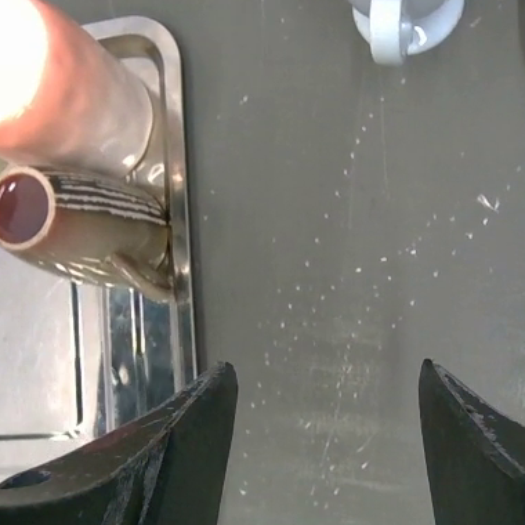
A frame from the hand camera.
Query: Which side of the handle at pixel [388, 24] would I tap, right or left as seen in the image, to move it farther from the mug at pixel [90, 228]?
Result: left
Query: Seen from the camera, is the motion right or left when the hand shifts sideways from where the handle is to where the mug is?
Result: left
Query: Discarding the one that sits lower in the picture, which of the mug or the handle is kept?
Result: the handle
